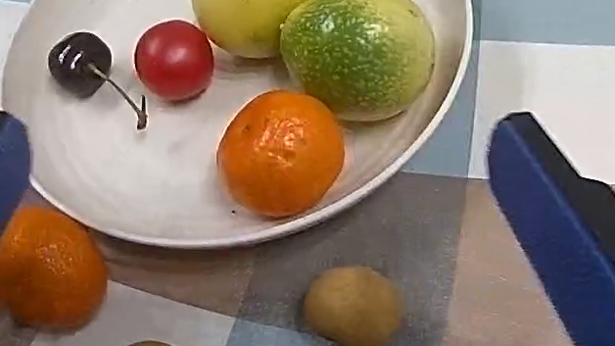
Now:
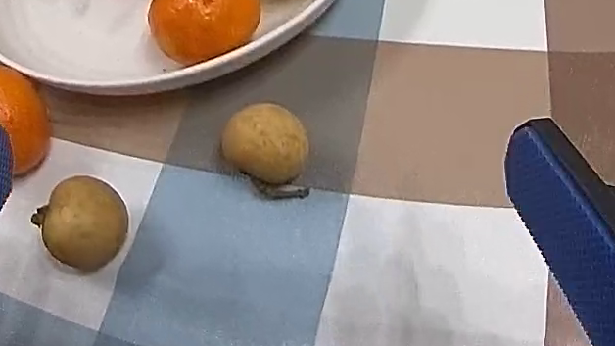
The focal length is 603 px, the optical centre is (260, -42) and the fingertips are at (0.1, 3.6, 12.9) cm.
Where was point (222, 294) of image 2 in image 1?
out of view
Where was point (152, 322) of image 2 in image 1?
out of view
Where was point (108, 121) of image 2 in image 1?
[171, 267]
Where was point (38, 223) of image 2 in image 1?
out of view
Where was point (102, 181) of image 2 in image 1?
[169, 345]
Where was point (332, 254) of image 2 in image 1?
out of view
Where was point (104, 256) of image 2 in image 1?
out of view
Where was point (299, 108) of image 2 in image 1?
[387, 265]
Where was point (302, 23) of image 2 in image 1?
[391, 173]
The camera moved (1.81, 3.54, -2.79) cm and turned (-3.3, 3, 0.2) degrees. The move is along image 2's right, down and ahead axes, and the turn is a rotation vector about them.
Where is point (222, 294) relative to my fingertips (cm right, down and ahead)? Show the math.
Match in image 1: out of view, so can't triangulate
Estimated depth: about 16.9 cm
Right of the camera: about -1.2 cm
Down from the camera: about 10.6 cm
Offset = (right, down, depth) - fingertips = (-1.2, 10.6, 16.9) - (0.1, 3.6, 12.9) = (-1.3, 7.0, 4.0) cm
Would the fingertips close on that exact spot? no
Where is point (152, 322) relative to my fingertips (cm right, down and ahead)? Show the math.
Match in image 1: out of view, so can't triangulate
Estimated depth: about 16.5 cm
Right of the camera: about -3.5 cm
Down from the camera: about 11.7 cm
Offset = (right, down, depth) - fingertips = (-3.5, 11.7, 16.5) - (0.1, 3.6, 12.9) = (-3.6, 8.1, 3.6) cm
Would the fingertips close on that exact spot? no
